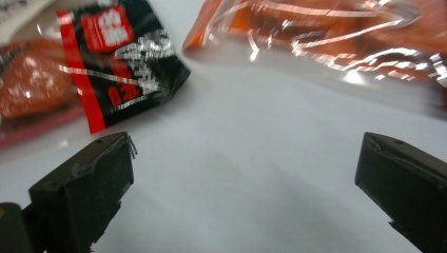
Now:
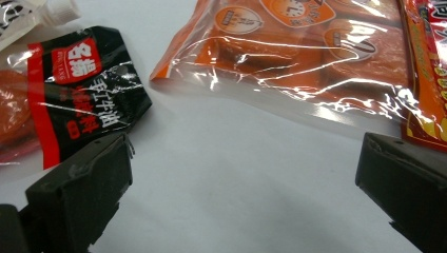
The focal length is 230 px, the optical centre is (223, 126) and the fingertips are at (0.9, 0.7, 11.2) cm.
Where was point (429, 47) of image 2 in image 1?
out of view
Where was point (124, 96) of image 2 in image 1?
[160, 64]
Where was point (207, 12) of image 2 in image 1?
out of view
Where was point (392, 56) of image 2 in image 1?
[436, 21]
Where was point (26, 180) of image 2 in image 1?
[73, 146]
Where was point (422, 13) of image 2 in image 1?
out of view
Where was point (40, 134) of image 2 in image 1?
[83, 100]
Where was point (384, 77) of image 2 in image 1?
[425, 44]
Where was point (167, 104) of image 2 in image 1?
[203, 73]
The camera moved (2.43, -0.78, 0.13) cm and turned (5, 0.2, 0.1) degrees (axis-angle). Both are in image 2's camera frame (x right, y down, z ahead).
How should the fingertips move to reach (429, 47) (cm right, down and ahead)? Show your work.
Match in image 1: out of view, so can't triangulate
Depth: about 16.8 cm
Right of the camera: about 15.3 cm
Down from the camera: about -5.8 cm
From the fingertips = (right, down, depth) - fingertips = (15.3, -5.8, 16.8) - (0.9, 0.7, 11.2) = (14.4, -6.5, 5.6) cm
Between the fingers? no
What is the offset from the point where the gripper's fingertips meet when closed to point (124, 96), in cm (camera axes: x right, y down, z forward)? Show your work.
Match in image 1: (160, 64)
Lens distortion: small
Without the rotation = (160, 64) rotated by (-5, -0.2, -0.1) degrees = (160, 85)
Disparity in x = 160 - 124 = 36 px
Pixels from centre = 160 - 223 = -63 px
Depth = (focal length * move right - pixels from centre * move ahead) / disparity = (230 * 2.43 - (-63) * 0.13) / 36 = (558.9 - (-8.19)) / 36 = 567.09 / 36 = 15.8 cm
Right of the camera = (x - centre x) * depth / focal length = (124 - 223) * 15.8 / 230 = -6.8 cm
Down from the camera = (y - centre y) * depth / focal length = (96 - 126) * 15.8 / 230 = -2.1 cm
From the fingertips = (right, down, depth) - fingertips = (-6.8, -2.1, 15.8) - (0.9, 0.7, 11.2) = (-7.7, -2.8, 4.6) cm
Between the fingers? no
